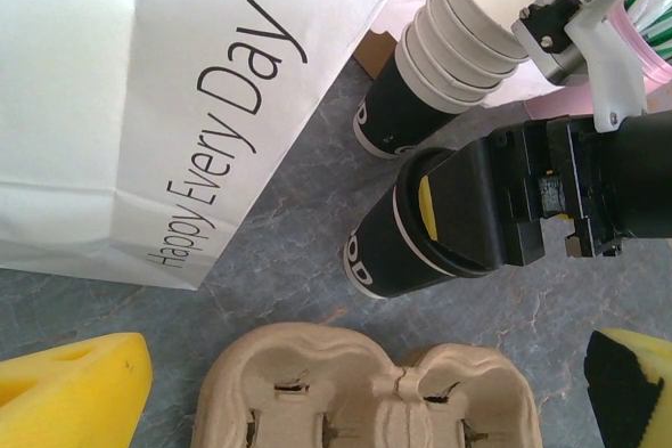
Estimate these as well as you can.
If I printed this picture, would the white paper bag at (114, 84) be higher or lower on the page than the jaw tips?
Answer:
In the picture, the white paper bag at (114, 84) appears higher than the jaw tips.
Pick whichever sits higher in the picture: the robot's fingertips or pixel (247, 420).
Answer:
The robot's fingertips are higher in the picture.
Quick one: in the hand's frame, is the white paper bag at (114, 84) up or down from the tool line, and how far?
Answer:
The up/down move of the end effector in its own frame that lines it up with the white paper bag at (114, 84) is 4.1 cm up.
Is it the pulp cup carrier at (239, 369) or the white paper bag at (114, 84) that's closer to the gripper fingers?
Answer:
When the pulp cup carrier at (239, 369) and the white paper bag at (114, 84) are compared by distance to the fingertips, the closer is the white paper bag.
